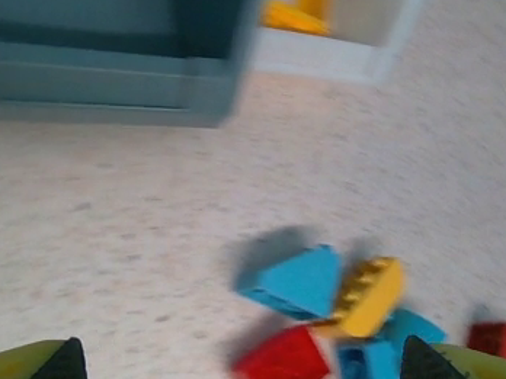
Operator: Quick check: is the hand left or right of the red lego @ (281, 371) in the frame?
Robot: left
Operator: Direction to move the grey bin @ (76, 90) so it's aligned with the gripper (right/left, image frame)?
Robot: right
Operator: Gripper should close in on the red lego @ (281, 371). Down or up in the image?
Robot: down
